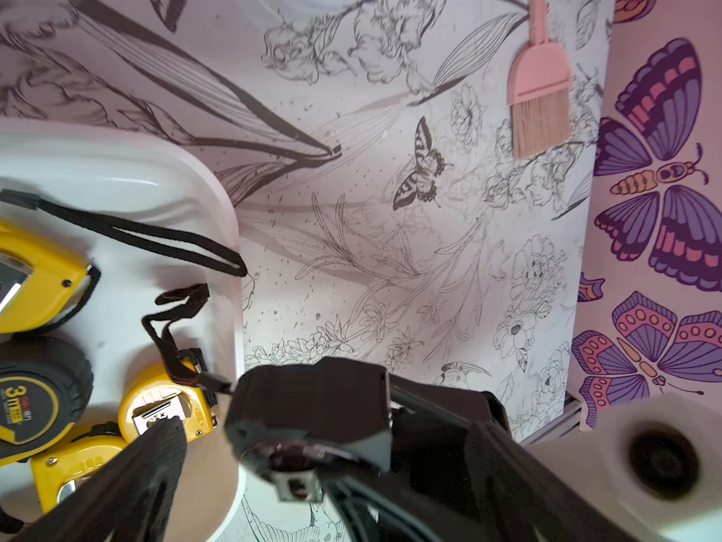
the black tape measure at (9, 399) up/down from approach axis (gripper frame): 2 in down
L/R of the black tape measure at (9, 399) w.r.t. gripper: left
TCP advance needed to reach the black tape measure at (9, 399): 2 in
